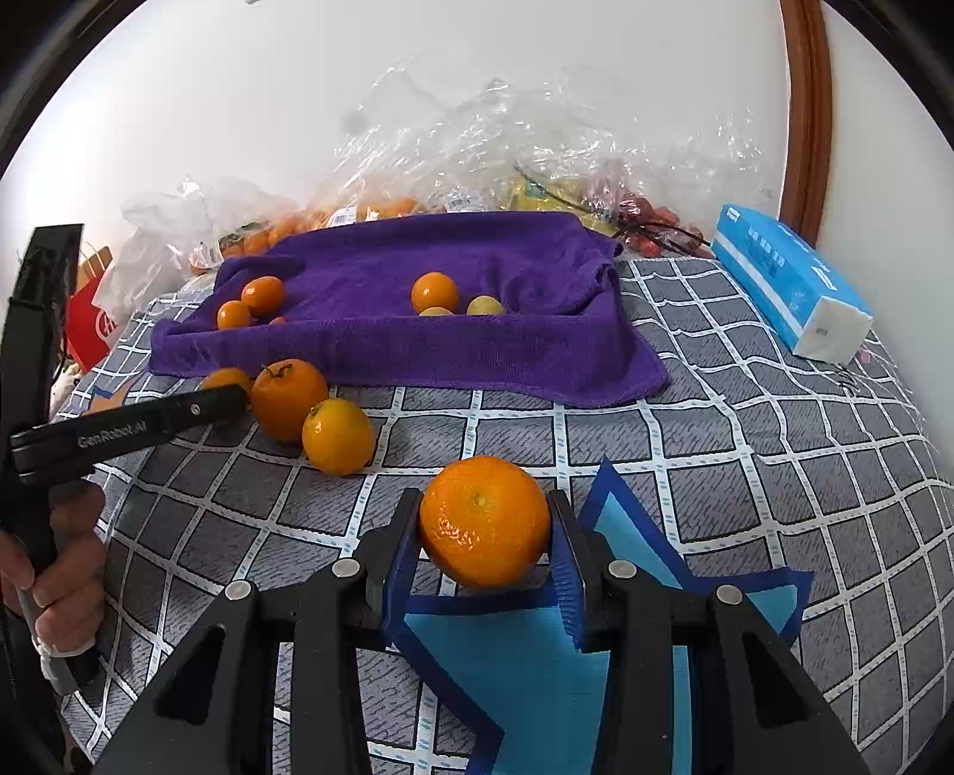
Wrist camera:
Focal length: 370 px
Which sideways nudge to the round mandarin seen at <485, 520> is the risky one with the blue tissue pack nearby, right or left from the camera's view?

right

If the gripper always grabs whichever remaining object is closest to the camera, would it grab the blue tissue pack earlier than the round mandarin seen at <485, 520>?

no

Between the claim that the round mandarin seen at <485, 520> is further left than the blue tissue pack and the claim that the blue tissue pack is further left than the round mandarin seen at <485, 520>, which is mistaken, the first claim or the second claim?

the second claim

If the camera focused exactly on the round mandarin seen at <485, 520>, would the blue tissue pack be blurred because it lies behind the focus or in front of the focus?

behind the focus

If rows were numbered upward starting from the bottom edge, which of the blue tissue pack or the round mandarin seen at <485, 520> would be in a lower-numbered row?

the round mandarin

